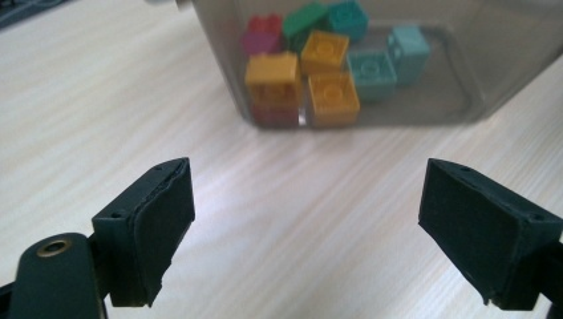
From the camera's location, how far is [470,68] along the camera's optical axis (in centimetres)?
16.4

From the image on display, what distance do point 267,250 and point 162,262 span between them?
110 millimetres

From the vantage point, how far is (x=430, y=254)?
17.3cm

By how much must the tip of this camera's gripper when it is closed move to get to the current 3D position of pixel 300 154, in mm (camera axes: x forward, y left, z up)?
(100, -5, 11)

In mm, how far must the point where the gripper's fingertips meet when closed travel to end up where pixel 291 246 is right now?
81

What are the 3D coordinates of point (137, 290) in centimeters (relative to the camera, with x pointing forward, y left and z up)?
(6.7, 3.4, -3.1)

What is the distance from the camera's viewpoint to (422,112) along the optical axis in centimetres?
20.3

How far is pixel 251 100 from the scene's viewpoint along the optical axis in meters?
0.194

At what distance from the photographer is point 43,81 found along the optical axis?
27.1 cm

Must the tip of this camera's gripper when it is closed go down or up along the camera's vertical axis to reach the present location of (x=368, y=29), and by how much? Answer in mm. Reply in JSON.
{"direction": "up", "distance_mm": 70}

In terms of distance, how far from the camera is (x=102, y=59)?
283mm

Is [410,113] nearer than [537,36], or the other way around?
[537,36]

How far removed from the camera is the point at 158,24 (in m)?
0.306

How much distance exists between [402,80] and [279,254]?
0.130 meters

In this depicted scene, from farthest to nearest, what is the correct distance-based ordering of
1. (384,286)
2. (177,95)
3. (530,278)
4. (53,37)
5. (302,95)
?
(53,37) > (177,95) > (302,95) > (384,286) > (530,278)

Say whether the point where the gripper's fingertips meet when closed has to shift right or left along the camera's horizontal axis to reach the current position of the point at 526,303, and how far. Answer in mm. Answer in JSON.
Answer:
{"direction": "right", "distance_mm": 47}

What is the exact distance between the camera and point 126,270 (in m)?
0.066

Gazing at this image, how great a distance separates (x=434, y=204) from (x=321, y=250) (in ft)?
0.323

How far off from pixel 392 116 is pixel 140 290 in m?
0.190

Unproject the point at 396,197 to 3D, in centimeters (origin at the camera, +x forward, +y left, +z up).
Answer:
(19.3, -7.7, -2.5)

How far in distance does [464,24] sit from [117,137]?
0.244 metres

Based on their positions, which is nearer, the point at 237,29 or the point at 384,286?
the point at 237,29

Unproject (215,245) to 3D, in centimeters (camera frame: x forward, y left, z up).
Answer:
(18.3, 4.2, -5.4)

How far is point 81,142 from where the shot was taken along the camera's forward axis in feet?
0.756

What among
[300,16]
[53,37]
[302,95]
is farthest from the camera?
[53,37]

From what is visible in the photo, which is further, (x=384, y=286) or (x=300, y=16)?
(x=384, y=286)

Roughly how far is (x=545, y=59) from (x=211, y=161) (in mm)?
213
